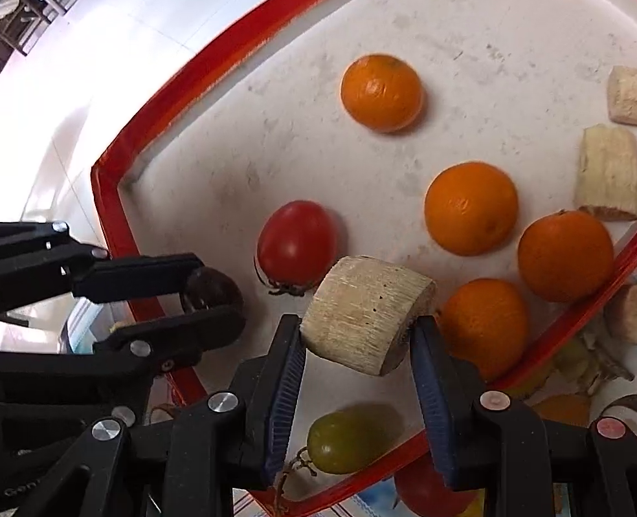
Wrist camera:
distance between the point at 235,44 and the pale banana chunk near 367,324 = 16.6 cm
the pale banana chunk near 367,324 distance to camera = 10.7 cm
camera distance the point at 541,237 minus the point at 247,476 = 5.0 cm
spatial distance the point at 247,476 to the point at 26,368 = 7.2 cm
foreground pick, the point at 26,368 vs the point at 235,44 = the point at 26,368
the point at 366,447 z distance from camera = 13.6 cm
